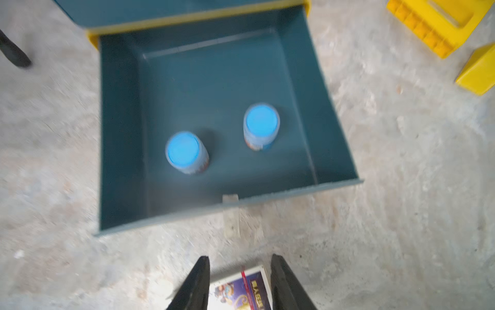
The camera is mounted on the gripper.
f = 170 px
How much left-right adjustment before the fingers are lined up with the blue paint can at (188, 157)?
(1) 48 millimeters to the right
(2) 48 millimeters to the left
(2)
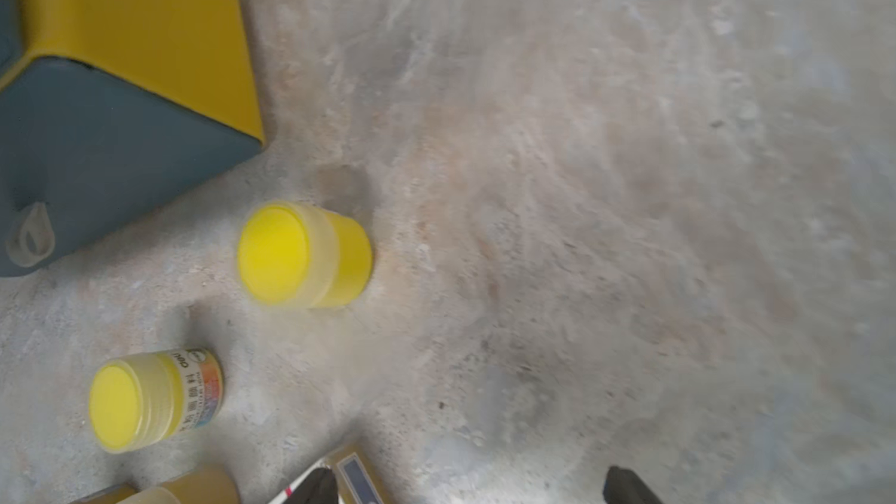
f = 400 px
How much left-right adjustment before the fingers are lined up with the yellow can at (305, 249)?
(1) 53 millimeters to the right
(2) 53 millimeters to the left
(2)
